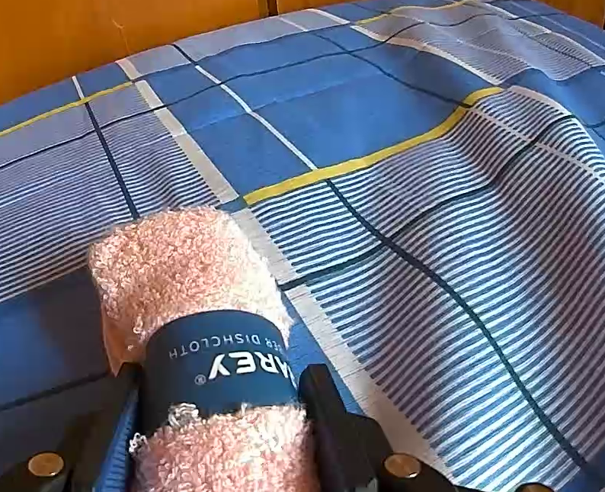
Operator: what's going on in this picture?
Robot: a gripper is holding a rolled pink dishcloth with a dark blue label over a blue checked fabric with stripes and yellow lines.
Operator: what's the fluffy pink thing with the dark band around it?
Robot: a rolled-up dishcloth
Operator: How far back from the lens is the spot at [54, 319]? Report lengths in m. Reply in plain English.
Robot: Along the camera's viewing axis, the spot at [54, 319] is 0.150 m out.
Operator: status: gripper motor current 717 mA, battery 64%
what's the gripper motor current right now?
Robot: 717 mA
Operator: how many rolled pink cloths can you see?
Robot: just one
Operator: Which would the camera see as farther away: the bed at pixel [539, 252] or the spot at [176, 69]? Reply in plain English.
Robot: Comparing the spot at [176, 69] and the bed at pixel [539, 252], the more distant object is the spot at [176, 69].
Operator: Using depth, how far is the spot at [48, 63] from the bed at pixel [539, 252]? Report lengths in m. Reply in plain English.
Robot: The real-world distance between the spot at [48, 63] and the bed at pixel [539, 252] is approximately 0.364 m.
